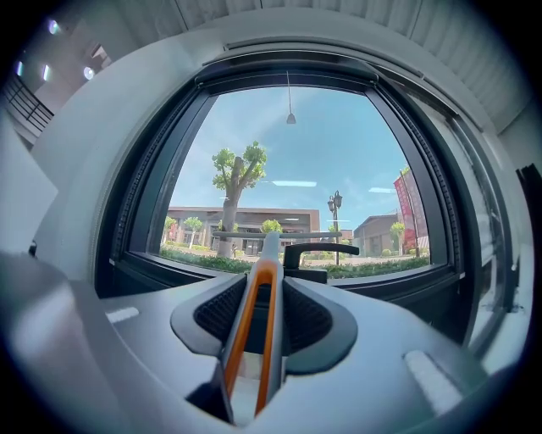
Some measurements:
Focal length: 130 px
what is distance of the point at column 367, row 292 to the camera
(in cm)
Around 14.4 cm
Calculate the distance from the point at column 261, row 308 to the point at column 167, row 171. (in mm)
Around 452 mm
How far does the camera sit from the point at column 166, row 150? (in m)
Around 0.327 m
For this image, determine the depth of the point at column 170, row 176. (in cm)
Around 35.3 cm
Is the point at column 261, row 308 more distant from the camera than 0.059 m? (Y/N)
Y
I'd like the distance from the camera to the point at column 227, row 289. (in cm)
Around 7.6 cm
